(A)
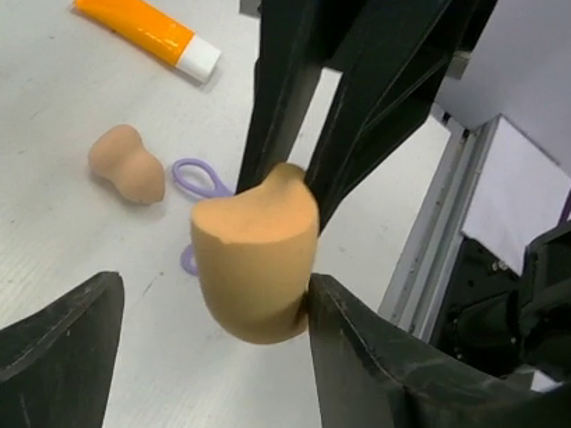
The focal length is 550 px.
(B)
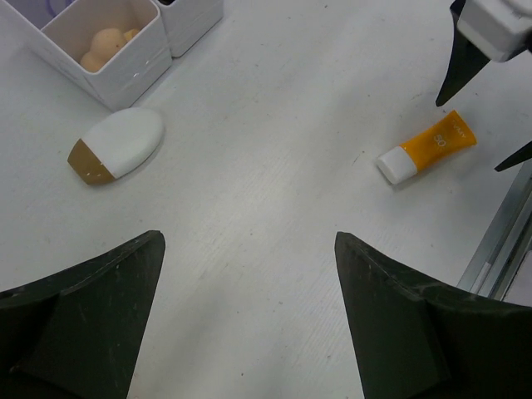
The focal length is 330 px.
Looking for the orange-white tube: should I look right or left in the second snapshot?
right
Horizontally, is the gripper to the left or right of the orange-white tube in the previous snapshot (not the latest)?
right
